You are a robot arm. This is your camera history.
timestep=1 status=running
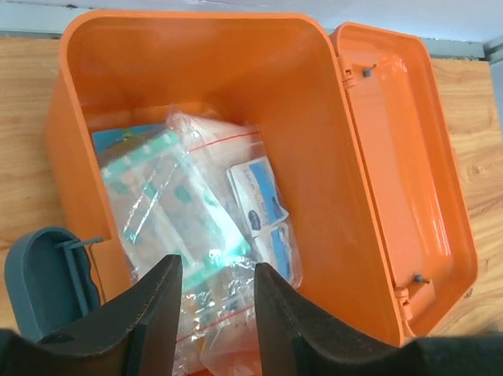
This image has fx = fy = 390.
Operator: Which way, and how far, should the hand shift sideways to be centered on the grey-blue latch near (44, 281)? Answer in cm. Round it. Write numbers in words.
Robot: left: six centimetres
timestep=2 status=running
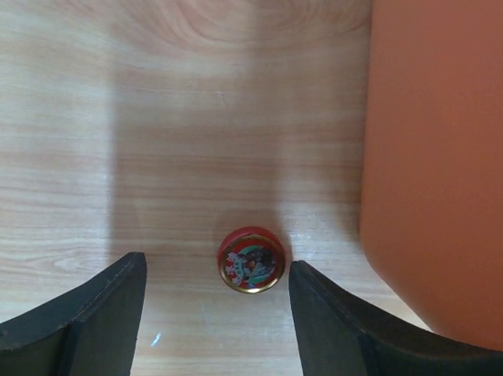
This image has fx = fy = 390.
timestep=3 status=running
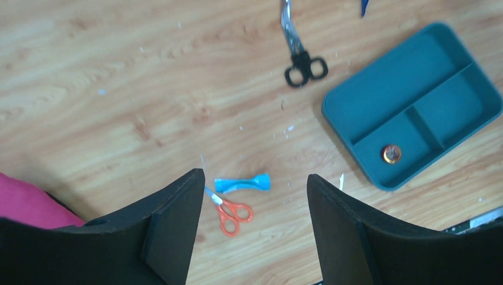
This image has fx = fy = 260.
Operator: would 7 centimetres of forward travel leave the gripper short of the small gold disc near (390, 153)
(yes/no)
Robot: yes
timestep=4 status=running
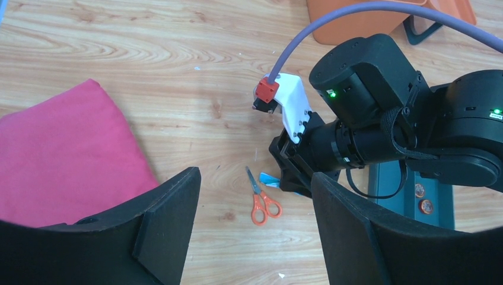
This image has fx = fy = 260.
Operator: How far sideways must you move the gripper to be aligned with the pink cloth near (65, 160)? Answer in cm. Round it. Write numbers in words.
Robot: left: twenty-three centimetres
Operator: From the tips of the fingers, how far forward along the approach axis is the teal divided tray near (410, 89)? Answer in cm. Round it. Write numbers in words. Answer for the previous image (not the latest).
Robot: twenty-two centimetres
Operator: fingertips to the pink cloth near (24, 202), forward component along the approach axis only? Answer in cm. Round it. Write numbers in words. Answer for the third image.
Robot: five centimetres
